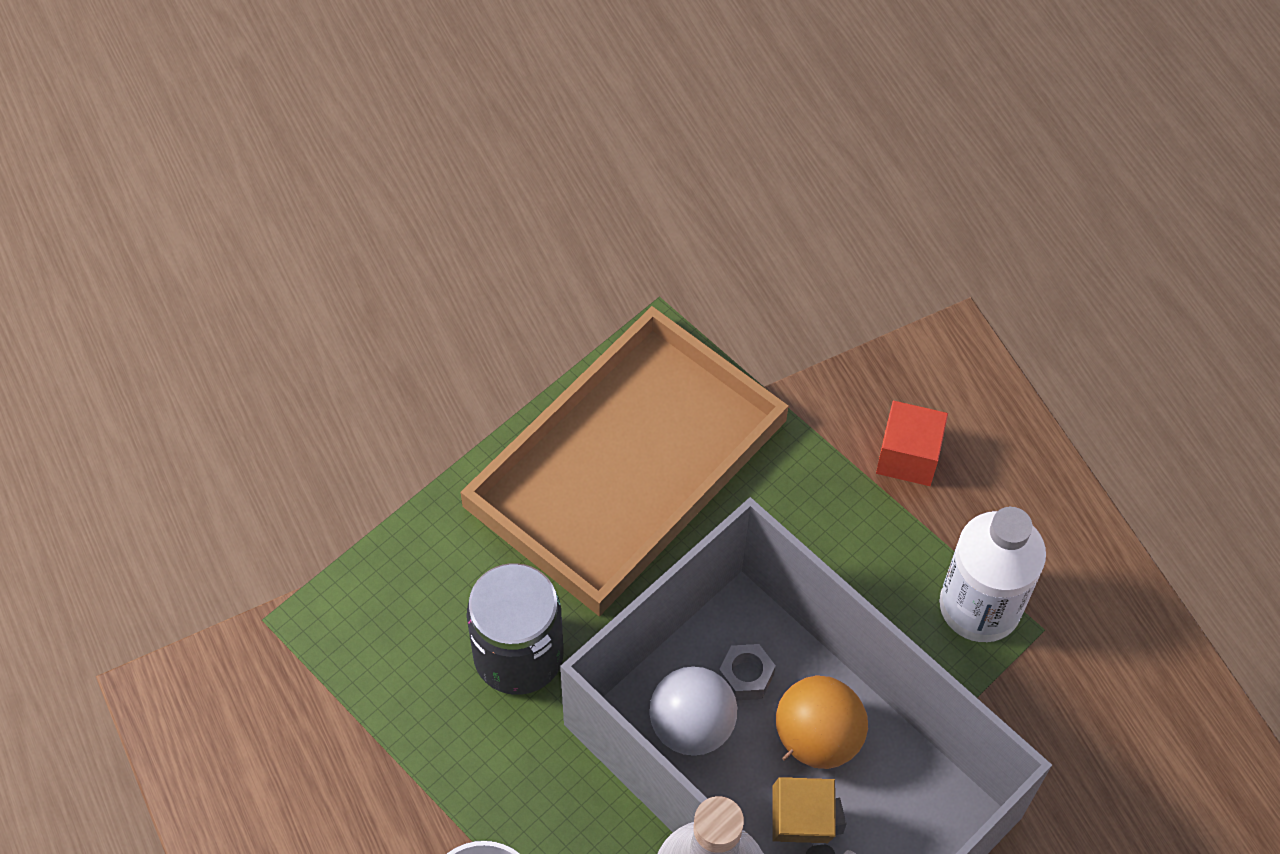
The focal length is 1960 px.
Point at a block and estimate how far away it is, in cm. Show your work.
Pixel: (803, 810)
Endpoints: (773, 809), (834, 810)
Span in pixels = √((834 − 773)² + (810 − 809)²) = 61 px
True span ≈ 4.5 cm
Depth = focal length × true span / span in pixels = 1960 × 4.5 / 61 = 144.6 cm
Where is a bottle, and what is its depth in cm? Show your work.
Pixel: (992, 575)
Endpoints: (952, 559), (1033, 588)
Span in pixels = √((1033 − 952)² + (588 − 559)²) = 86 px
True span ≈ 6.5 cm
Depth = focal length × true span / span in pixels = 1960 × 6.5 / 86 = 148.1 cm
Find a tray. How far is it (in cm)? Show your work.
Pixel: (624, 459)
Endpoints: (561, 395), (691, 519)
Span in pixels = √((691 − 561)² + (519 − 395)²) = 180 px
True span ≈ 15.7 cm
Depth = focal length × true span / span in pixels = 1960 × 15.7 / 180 = 171.0 cm
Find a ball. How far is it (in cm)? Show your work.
Pixel: (693, 711)
Endpoints: (693, 667), (693, 755)
Span in pixels = 755 − 667 = 88 px
True span ≈ 6.5 cm
Depth = focal length × true span / span in pixels = 1960 × 6.5 / 88 = 144.8 cm
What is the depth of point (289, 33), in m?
3.074
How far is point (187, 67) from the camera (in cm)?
303.8
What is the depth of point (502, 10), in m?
3.102
